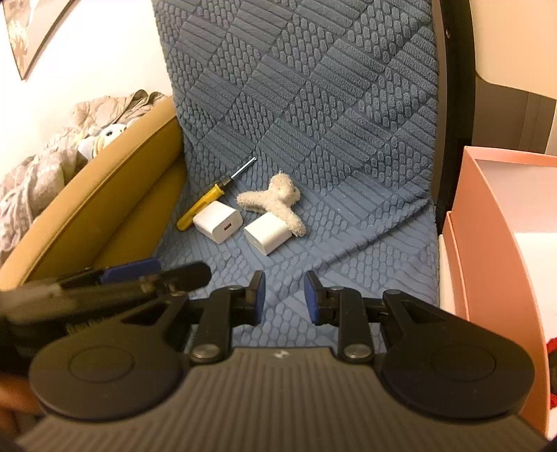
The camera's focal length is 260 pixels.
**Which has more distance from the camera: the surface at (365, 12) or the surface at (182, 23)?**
the surface at (182, 23)

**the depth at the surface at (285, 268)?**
28.2 cm

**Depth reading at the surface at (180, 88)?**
30.9 cm

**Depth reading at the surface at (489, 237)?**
14.6 cm

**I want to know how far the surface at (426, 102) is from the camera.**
21.9 cm

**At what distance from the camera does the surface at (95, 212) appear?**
24.6 cm

